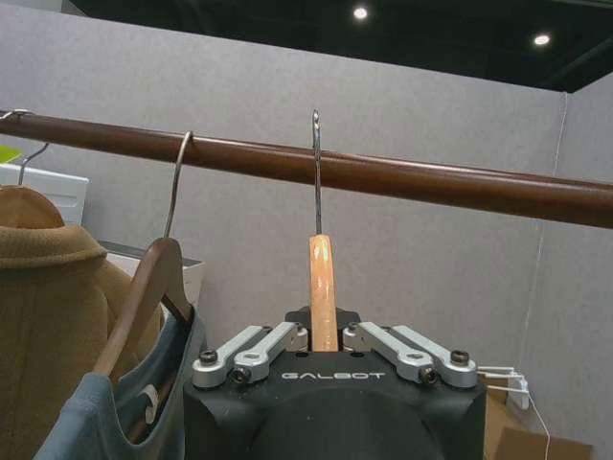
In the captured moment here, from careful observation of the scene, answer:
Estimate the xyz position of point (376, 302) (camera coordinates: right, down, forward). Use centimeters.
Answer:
(38.2, 35.8, 191.7)

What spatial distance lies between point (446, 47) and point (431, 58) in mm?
221

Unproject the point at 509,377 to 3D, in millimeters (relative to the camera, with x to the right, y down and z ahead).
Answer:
(973, 682, 1748)

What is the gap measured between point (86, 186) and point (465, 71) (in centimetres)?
413.4

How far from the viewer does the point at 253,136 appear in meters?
1.911

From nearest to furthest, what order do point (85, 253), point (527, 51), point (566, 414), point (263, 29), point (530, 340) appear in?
point (85, 253) → point (566, 414) → point (530, 340) → point (527, 51) → point (263, 29)

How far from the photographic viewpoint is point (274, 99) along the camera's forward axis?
1.887 meters

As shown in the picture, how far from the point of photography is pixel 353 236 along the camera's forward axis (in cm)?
191.5

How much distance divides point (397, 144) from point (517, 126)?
588 millimetres

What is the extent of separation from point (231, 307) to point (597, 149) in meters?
1.835

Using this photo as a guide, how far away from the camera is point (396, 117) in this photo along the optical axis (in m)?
1.845

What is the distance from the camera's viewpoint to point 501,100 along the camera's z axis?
71.38 inches

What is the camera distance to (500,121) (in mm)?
1823

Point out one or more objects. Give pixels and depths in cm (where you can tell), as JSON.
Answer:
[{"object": "horizontal bar", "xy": [432, 180], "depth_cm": 22.2}, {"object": "light wooden hanger", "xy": [324, 287]}]

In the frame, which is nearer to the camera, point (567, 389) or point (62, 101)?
point (567, 389)

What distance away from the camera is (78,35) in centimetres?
195.8

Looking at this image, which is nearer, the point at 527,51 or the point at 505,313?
the point at 505,313

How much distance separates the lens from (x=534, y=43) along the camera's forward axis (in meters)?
3.815
